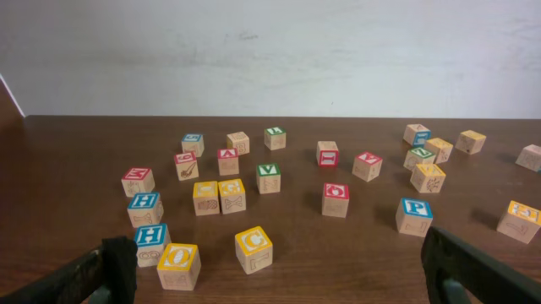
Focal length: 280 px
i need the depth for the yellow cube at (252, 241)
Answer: 0.27 meters
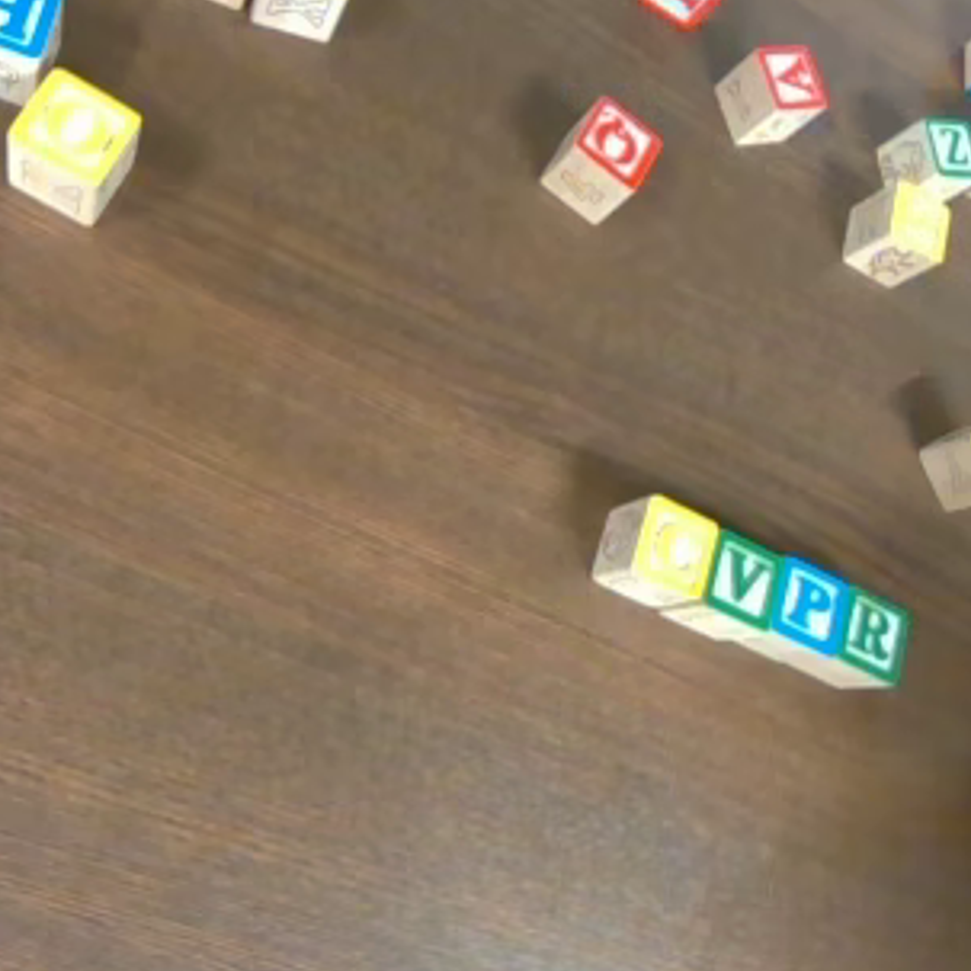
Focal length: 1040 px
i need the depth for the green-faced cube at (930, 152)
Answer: 0.48 meters
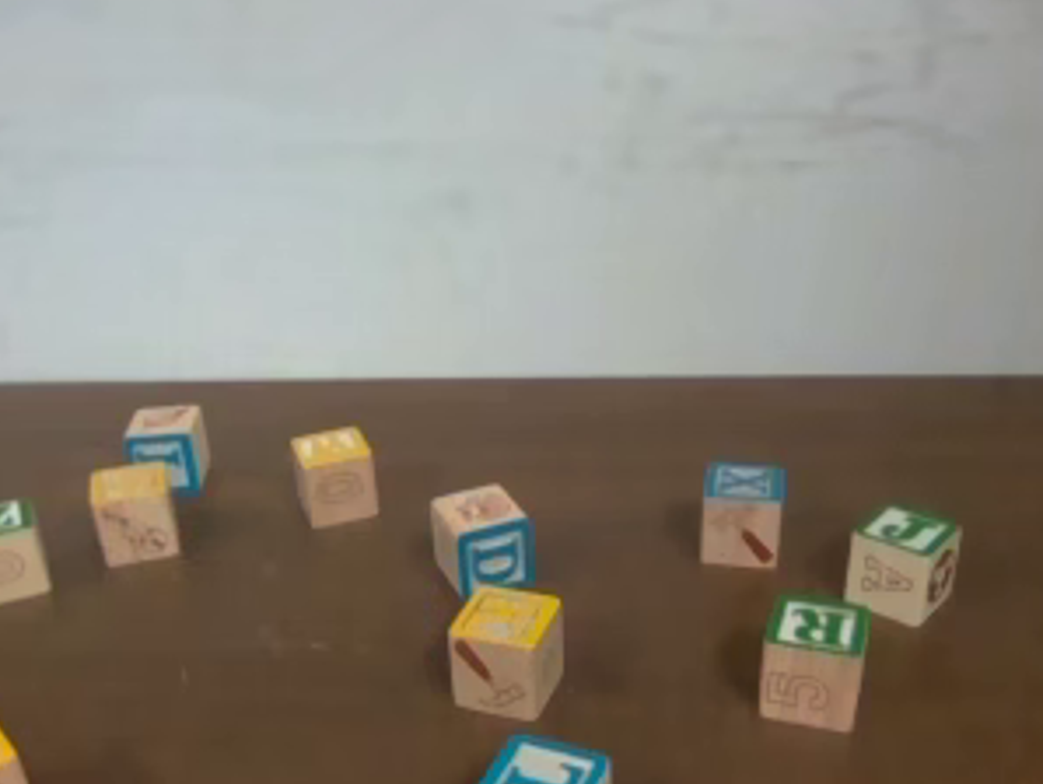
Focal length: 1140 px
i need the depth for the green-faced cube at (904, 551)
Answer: 0.42 meters
